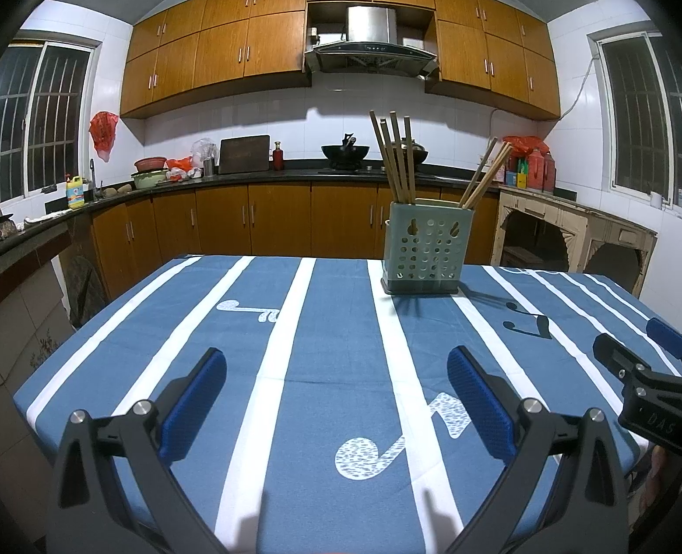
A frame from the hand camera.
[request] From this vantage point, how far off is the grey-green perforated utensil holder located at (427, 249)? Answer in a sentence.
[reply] The camera sees the grey-green perforated utensil holder located at (427, 249) at a depth of 15.6 in.
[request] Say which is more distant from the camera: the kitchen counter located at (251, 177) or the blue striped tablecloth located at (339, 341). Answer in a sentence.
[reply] Of the kitchen counter located at (251, 177) and the blue striped tablecloth located at (339, 341), the one farther from the camera is the kitchen counter.
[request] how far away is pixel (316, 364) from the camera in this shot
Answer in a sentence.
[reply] Pixel (316, 364) is at a depth of 10.6 in.
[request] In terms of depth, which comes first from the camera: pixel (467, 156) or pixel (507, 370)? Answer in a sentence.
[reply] Of pixel (507, 370) and pixel (467, 156), the one nearer the lens is pixel (507, 370).
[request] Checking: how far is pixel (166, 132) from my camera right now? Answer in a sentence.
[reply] In this image, the depth of pixel (166, 132) is roughly 71.0 in.
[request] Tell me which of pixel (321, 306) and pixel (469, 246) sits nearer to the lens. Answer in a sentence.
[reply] Of the two, pixel (321, 306) and pixel (469, 246), the one nearest the camera is pixel (321, 306).
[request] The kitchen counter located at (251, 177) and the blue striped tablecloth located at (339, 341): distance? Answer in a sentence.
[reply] A straight line from the kitchen counter located at (251, 177) to the blue striped tablecloth located at (339, 341) would be 58.3 in long.
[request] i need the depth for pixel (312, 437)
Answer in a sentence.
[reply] Measured from the camera, pixel (312, 437) is 7.3 in away.
